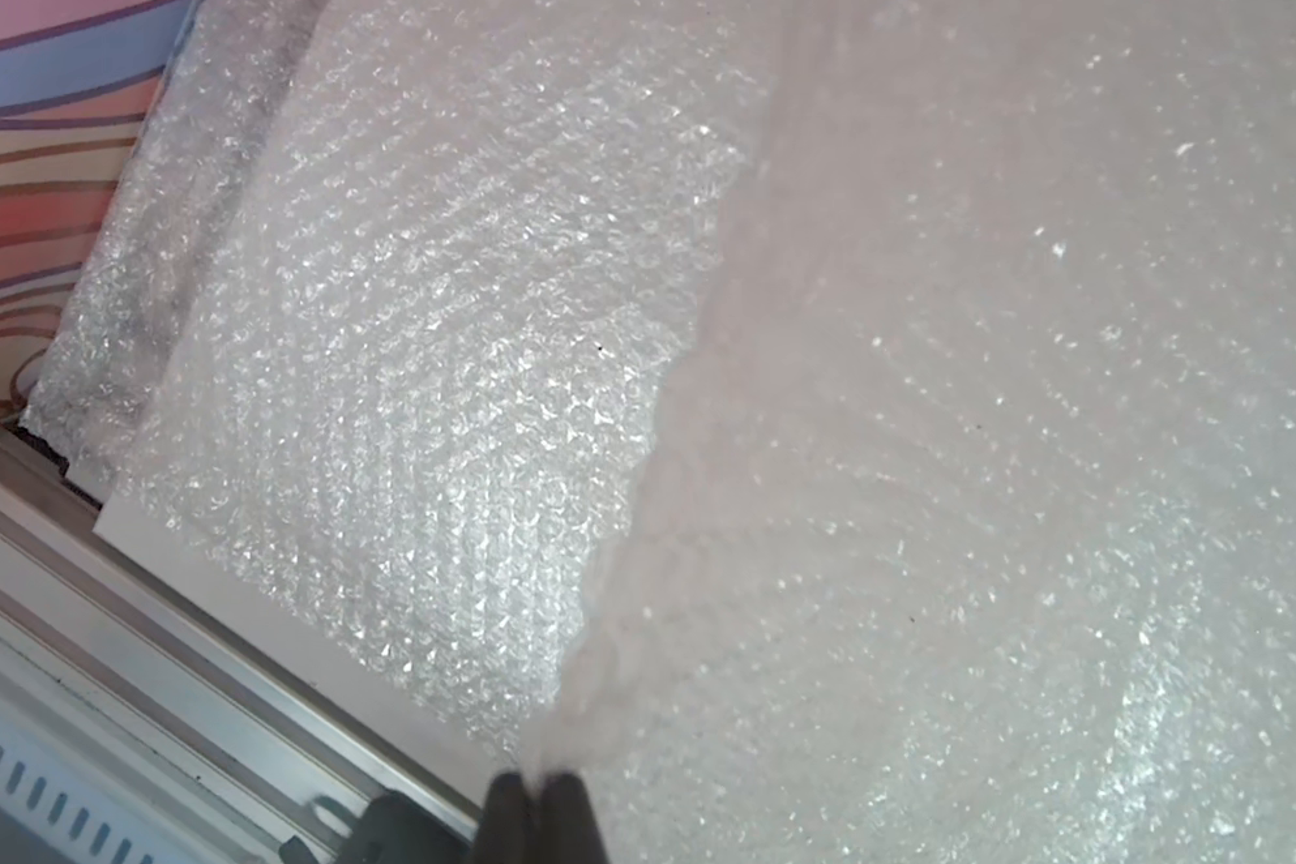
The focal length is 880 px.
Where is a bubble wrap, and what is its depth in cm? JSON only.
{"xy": [393, 440], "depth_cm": 30.7}
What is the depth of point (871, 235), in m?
0.265
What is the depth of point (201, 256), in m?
0.307
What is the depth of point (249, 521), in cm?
32.5
